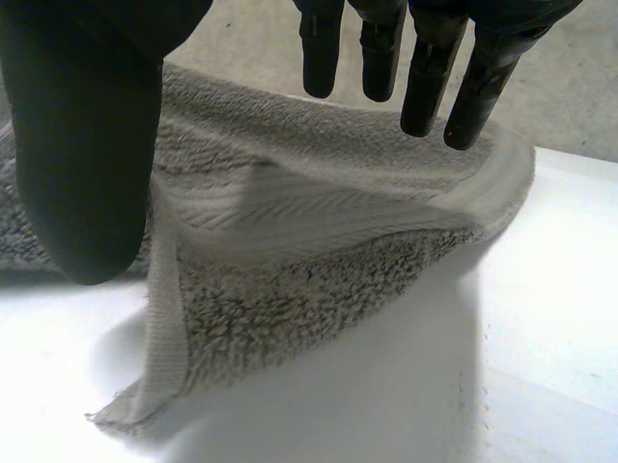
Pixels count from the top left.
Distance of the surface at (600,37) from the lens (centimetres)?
Estimated at 49.9 cm.
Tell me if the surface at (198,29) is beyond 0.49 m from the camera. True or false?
True
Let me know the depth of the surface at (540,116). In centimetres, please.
That's 55.7 cm.
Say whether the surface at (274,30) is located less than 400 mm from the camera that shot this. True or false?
False
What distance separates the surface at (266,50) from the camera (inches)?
That's 26.8 in.
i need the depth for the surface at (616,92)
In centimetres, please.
Close to 51.3 cm.
